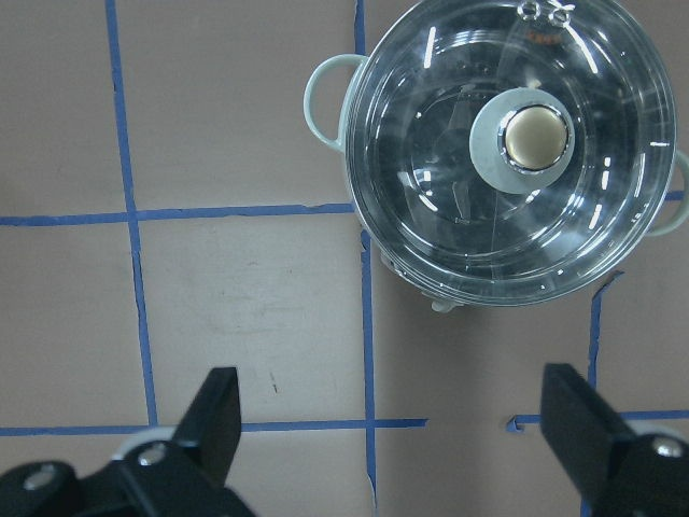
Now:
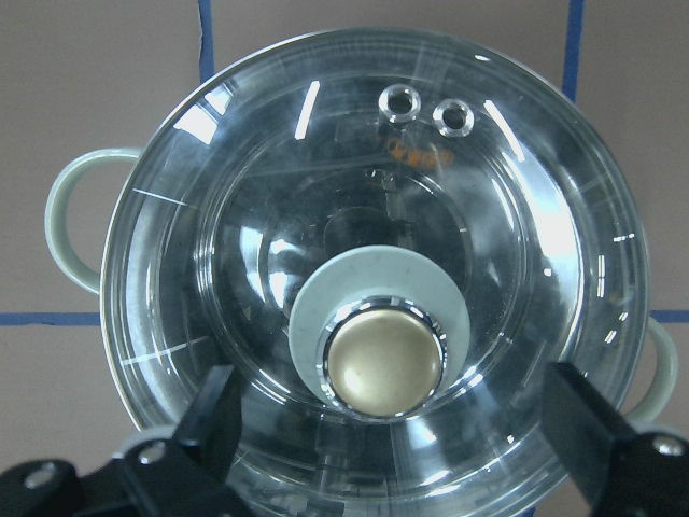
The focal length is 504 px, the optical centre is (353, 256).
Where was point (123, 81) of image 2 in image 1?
[301, 37]
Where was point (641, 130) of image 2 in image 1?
[663, 57]
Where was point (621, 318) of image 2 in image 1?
[661, 142]
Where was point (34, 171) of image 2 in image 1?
[237, 103]
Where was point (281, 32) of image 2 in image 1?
out of view
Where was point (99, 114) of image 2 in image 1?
[284, 61]
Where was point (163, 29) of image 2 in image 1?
[330, 0]
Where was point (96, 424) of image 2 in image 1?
[272, 291]
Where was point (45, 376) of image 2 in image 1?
[237, 254]
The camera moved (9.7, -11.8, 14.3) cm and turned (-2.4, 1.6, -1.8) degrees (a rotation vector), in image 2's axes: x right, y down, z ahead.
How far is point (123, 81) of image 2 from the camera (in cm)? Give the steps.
In image 1: (301, 37)
Lens distortion: small
Without the rotation = (301, 37) rotated by (2.4, -1.6, 1.8) degrees = (293, 9)
Parallax in x = 293 - 123 = 170 px
Pixels from centre = 293 - 353 = -60 px
Depth = (focal length × move right - pixels from centre × move ahead) / parallax = (504 × 9.7 - (-60) × 14.3) / 170 = (4888.8 - (-858)) / 170 = 5746.8 / 170 = 33.8 cm
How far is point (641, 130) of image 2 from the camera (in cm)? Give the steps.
In image 1: (663, 57)
Lens distortion: small
Without the rotation = (663, 57) rotated by (2.4, -1.6, 1.8) degrees = (655, 45)
Parallax in y = 45 - 130 = -85 px
Pixels from centre = 45 - 256 = -211 px
Depth = (focal length × move down - pixels from centre × move ahead) / parallax = (504 × (-11.8) - (-211) × 14.3) / (-85) = (-5947.2 - (-3017.3)) / (-85) = -2929.9 / (-85) = 34.5 cm
